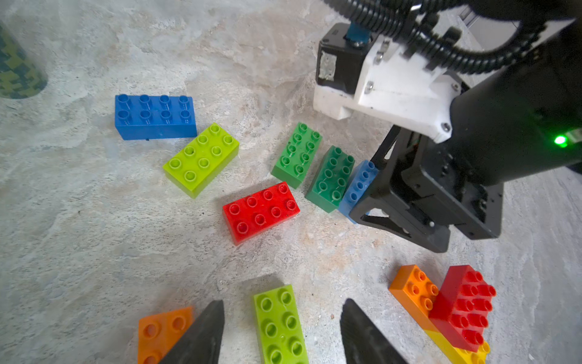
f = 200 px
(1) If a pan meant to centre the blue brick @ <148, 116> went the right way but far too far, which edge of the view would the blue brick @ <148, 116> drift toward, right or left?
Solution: right
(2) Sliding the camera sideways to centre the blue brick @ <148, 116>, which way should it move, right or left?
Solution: left
